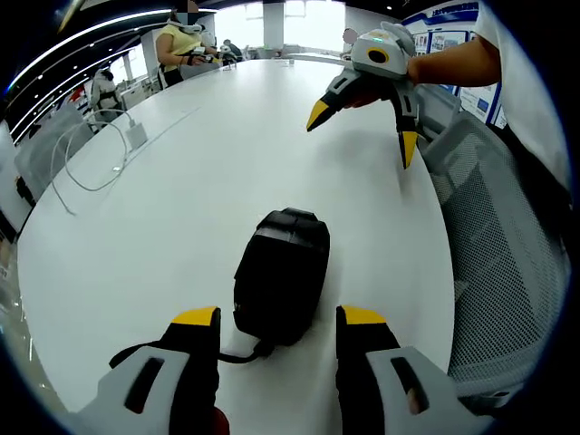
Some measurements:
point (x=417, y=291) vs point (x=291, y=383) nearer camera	point (x=291, y=383)
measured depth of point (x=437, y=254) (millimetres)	185
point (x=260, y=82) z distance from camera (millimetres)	634
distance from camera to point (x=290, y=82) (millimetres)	631
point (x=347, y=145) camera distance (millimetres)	313
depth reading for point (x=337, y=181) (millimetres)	251
